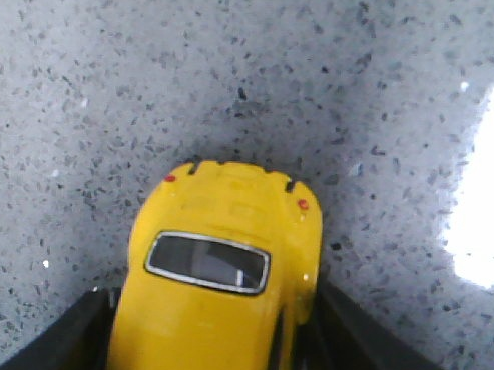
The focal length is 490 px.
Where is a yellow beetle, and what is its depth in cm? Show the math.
Pixel: (226, 234)
Opposite edges: (119, 307), (295, 336)
Apparent size = √((295 - 119)² + (336 - 307)²) = 178 px
Real size ≈ 4.0 cm
Distance from the camera = focal length · real size / apparent size = 490 · 4.0 / 178 = 11.0 cm
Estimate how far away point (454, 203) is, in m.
0.117
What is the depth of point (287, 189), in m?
0.116
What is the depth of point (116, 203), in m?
0.144
